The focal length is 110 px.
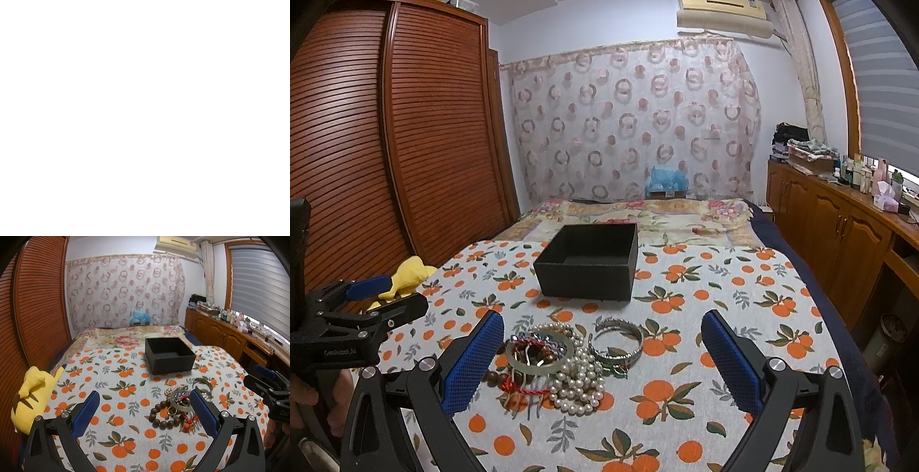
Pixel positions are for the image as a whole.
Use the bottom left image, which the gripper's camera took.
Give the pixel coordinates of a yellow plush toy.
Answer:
(30, 399)

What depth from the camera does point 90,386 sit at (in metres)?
0.263

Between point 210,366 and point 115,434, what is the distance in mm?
360

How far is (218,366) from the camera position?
0.349m

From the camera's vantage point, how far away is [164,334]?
1370 millimetres

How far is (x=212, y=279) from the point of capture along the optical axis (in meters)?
1.449

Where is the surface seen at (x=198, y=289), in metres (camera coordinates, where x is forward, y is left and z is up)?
(1.861, -1.153, 1.510)

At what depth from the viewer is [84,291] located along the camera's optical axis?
156.6 cm

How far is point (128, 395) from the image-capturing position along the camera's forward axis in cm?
25.1

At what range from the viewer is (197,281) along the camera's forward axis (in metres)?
1.759

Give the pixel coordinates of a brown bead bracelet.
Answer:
(159,414)

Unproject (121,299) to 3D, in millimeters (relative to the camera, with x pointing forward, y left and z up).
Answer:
(1831, 430, 1118)

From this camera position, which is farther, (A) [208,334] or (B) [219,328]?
(A) [208,334]

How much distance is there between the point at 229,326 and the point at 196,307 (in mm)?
858

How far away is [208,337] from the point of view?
1.596m

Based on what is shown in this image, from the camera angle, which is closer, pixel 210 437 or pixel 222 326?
pixel 210 437

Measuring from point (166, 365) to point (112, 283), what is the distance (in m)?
2.030

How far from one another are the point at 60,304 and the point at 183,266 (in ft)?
7.355

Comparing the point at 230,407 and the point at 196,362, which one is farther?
the point at 196,362
